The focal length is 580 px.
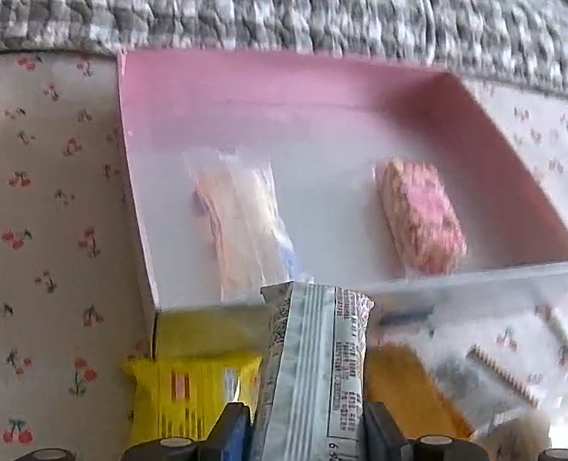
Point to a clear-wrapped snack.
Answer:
(240, 222)

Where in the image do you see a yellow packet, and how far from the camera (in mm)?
[186, 392], 225 mm

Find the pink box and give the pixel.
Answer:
[511, 161]

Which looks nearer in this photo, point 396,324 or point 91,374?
point 91,374

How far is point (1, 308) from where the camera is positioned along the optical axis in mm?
255

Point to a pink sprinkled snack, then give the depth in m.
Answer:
[422,215], 0.317 m

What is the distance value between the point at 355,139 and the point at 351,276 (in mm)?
122

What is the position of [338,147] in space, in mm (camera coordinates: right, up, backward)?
(36, 56, -384)

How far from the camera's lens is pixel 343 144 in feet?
1.27

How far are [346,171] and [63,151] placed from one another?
0.18 m

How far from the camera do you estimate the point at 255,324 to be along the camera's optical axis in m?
0.24

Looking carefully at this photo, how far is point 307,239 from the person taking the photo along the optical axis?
0.32 meters

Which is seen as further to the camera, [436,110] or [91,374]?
[436,110]

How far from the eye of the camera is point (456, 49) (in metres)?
0.47

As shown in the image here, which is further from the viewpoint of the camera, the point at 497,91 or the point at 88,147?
the point at 497,91

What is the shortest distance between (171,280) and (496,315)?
184 mm

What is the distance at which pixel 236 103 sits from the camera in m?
0.39

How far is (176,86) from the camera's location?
36.4 centimetres

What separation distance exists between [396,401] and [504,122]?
32.7cm

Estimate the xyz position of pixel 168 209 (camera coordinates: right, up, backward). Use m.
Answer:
(-0.064, 0.012, -0.313)

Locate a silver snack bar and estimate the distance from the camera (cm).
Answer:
[314, 408], 12.2 cm

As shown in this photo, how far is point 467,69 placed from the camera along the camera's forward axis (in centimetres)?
46.8
